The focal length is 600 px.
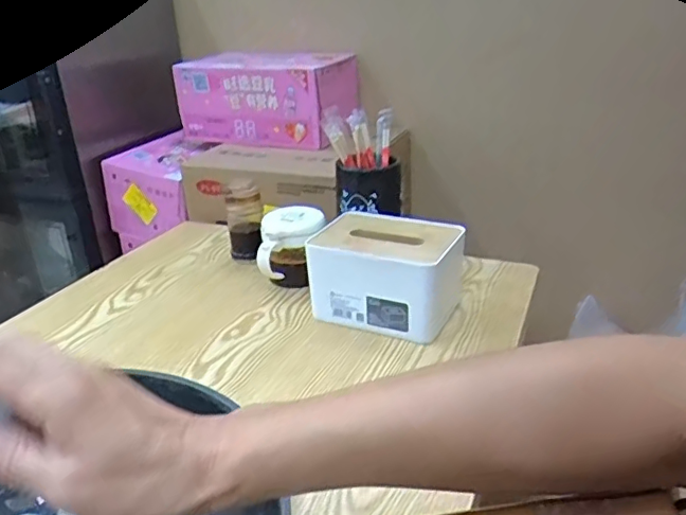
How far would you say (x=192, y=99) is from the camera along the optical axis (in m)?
1.121

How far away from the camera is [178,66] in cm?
111.5

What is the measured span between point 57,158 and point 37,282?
59.4cm

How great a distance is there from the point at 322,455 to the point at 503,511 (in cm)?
9.7

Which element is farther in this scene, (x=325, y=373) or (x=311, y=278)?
(x=311, y=278)

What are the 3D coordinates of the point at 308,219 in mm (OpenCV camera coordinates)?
(-44, -48, 769)

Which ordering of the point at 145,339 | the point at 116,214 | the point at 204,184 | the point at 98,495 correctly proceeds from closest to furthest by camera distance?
the point at 98,495 → the point at 145,339 → the point at 204,184 → the point at 116,214

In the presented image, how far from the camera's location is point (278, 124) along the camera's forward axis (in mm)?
1056

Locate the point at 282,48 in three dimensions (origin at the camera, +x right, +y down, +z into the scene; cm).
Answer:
(-12.5, -42.8, 122.1)

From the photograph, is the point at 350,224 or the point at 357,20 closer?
the point at 350,224

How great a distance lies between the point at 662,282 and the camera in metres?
1.031

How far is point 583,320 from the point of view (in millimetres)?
1116

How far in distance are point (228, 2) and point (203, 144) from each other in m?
0.326

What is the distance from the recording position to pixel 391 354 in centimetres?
62.3

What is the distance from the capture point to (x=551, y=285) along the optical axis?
1.207 metres

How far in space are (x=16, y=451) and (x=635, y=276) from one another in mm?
1017

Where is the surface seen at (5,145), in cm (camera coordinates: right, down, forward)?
(-78.4, -26.0, 138.7)

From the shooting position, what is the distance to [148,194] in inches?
42.48

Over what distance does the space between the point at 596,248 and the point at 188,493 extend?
91.8cm

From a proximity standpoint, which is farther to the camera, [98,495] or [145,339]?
[145,339]

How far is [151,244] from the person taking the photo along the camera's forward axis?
0.944 m

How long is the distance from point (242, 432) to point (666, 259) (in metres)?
0.871

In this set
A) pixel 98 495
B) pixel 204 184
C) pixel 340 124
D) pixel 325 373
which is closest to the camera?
pixel 98 495
